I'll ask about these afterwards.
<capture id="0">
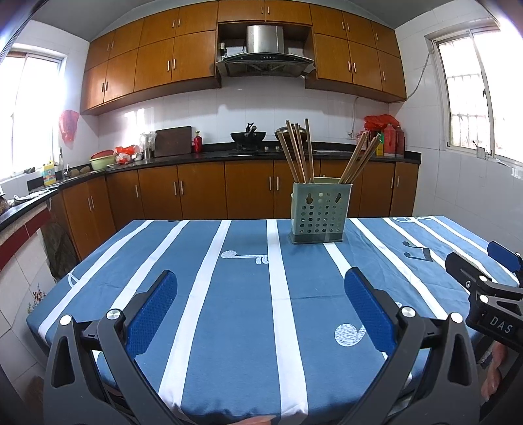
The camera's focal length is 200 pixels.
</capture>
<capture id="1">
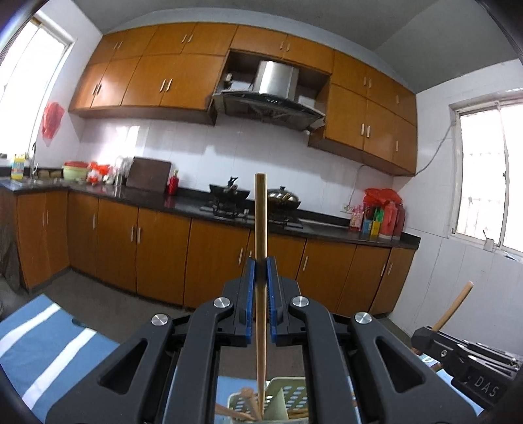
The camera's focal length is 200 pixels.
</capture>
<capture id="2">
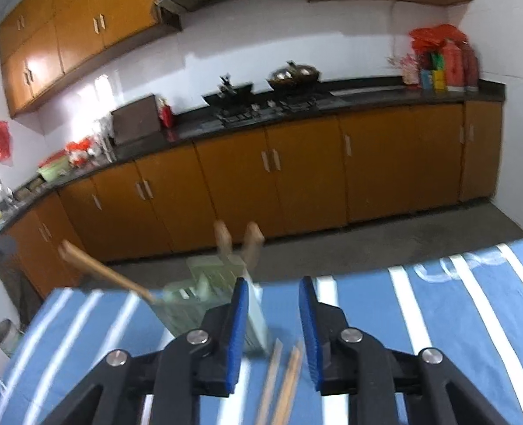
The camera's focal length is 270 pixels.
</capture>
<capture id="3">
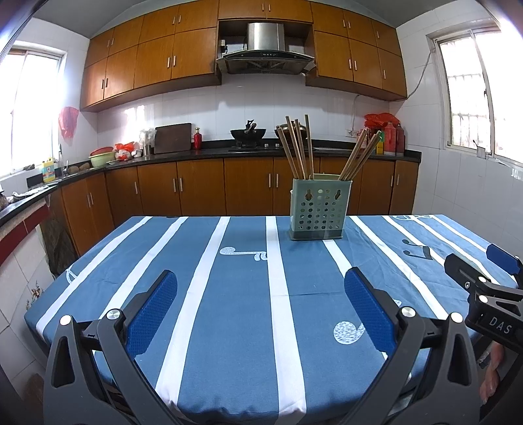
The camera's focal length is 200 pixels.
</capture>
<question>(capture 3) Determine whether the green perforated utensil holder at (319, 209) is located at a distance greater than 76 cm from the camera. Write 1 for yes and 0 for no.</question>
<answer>0</answer>
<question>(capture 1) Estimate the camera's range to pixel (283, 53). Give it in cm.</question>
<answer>129</answer>
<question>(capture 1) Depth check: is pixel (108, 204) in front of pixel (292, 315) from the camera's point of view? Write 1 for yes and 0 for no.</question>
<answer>0</answer>
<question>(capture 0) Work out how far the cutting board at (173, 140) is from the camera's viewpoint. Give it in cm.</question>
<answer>183</answer>
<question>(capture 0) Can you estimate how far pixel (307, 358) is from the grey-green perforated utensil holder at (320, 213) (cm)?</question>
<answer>31</answer>
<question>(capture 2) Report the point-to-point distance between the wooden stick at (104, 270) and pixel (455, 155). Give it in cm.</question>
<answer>171</answer>
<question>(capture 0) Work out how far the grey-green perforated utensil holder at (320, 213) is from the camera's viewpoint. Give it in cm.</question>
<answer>43</answer>
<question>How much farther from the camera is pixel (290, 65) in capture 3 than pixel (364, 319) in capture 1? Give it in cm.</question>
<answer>142</answer>
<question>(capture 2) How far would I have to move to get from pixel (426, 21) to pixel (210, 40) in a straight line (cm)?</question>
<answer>158</answer>
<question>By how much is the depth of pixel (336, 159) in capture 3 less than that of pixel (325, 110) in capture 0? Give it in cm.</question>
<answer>38</answer>
